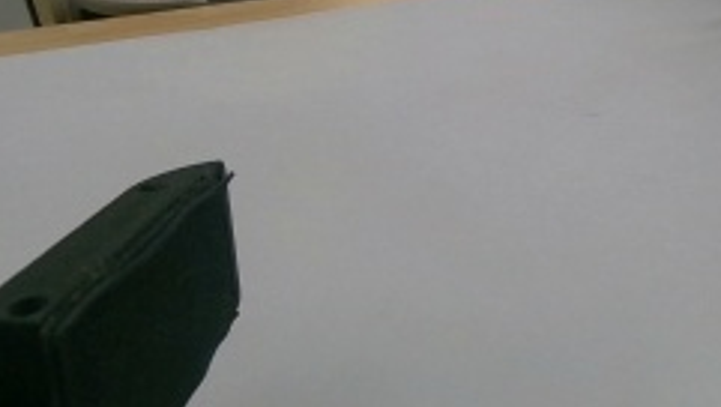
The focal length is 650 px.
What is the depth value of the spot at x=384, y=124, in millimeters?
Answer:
It's 320mm away.
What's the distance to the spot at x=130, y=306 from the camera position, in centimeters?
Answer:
7.2cm.
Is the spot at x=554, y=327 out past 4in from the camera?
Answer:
yep
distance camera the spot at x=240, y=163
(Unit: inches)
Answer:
About 11.7in from the camera.
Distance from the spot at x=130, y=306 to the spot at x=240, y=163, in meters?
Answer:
Best guess: 0.229m.
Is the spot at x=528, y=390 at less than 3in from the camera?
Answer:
nope
